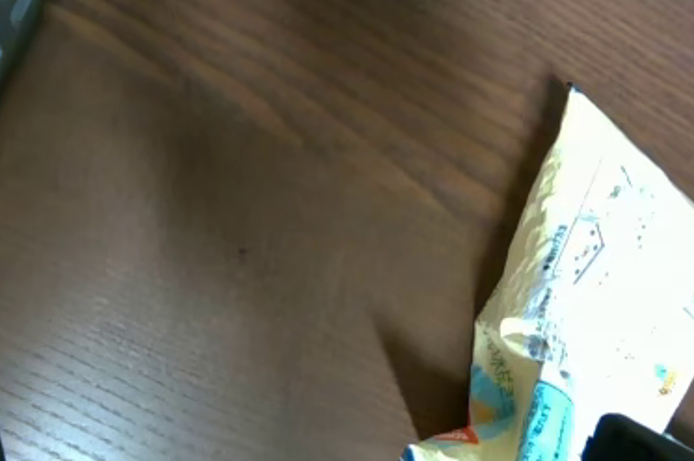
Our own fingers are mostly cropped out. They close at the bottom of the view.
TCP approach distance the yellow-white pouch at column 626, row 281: 14.4 cm
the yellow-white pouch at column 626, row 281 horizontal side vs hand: right
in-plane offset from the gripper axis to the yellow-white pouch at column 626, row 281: 13.9 cm to the right; 5.4 cm down
